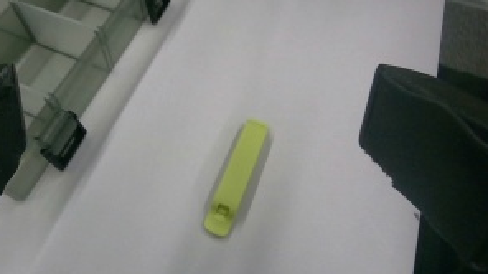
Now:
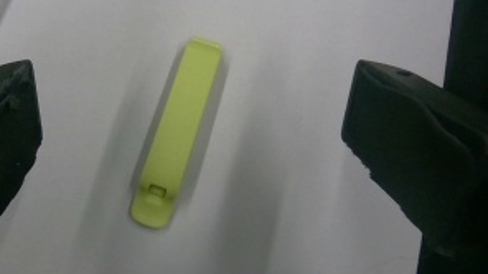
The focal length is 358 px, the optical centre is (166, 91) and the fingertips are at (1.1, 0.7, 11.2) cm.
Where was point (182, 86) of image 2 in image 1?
[241, 146]
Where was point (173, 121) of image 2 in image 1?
[236, 165]
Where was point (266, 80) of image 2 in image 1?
[298, 149]
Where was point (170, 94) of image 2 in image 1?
[234, 152]
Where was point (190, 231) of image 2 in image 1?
[243, 243]
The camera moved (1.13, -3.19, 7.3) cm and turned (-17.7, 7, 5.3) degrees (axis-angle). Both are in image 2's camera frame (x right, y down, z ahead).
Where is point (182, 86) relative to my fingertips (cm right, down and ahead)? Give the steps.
Match in image 1: (241, 146)
Lens distortion: small
With the camera's turn undone = (241, 146) rotated by (17.7, -7, -5.3) degrees = (196, 29)
Shift in y = 29 - 86 = -57 px
Pixels from centre = 29 - 91 = -62 px
Depth = (focal length * move down - pixels from centre * move ahead) / shift = (358 * (-3.19) - (-62) * 7.3) / (-57) = (-1142.02 - (-452.6)) / (-57) = -689.42 / (-57) = 12.1 cm
Right of the camera = (x - centre x) * depth / focal length = (182 - 166) * 12.1 / 358 = 0.5 cm
Down from the camera = (y - centre y) * depth / focal length = (86 - 91) * 12.1 / 358 = -0.2 cm
From the fingertips = (right, down, depth) - fingertips = (0.5, -0.2, 12.1) - (1.1, 0.7, 11.2) = (-0.6, -0.9, 0.9) cm
Would closing now pinch that exact spot? maybe
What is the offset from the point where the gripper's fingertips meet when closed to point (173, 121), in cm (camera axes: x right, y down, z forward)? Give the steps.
Match in image 1: (236, 165)
Lens distortion: small
With the camera's turn undone = (236, 165) rotated by (17.7, -7, -5.3) degrees = (192, 48)
Shift in y = 48 - 121 = -73 px
Pixels from centre = 48 - 91 = -43 px
Depth = (focal length * move down - pixels from centre * move ahead) / shift = (358 * (-3.19) - (-43) * 7.3) / (-73) = (-1142.02 - (-313.9)) / (-73) = -828.12 / (-73) = 11.3 cm
Right of the camera = (x - centre x) * depth / focal length = (173 - 166) * 11.3 / 358 = 0.2 cm
Down from the camera = (y - centre y) * depth / focal length = (121 - 91) * 11.3 / 358 = 0.9 cm
From the fingertips = (right, down, depth) - fingertips = (0.2, 0.9, 11.3) - (1.1, 0.7, 11.2) = (-0.9, 0.2, 0.1) cm
Would closing now pinch that exact spot? yes
